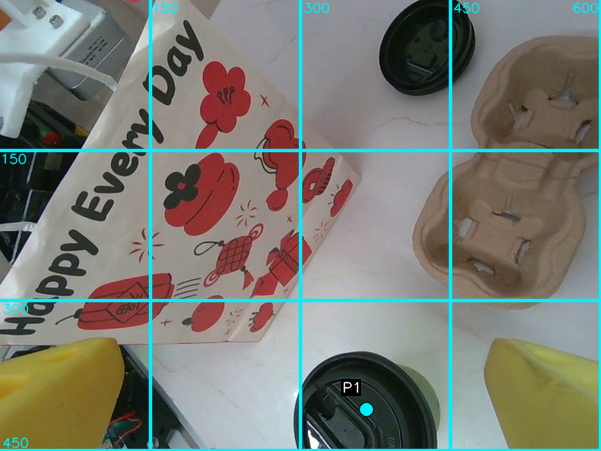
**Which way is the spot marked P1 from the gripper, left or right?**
right

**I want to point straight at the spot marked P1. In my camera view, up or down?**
down

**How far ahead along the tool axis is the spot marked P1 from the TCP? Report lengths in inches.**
2.9

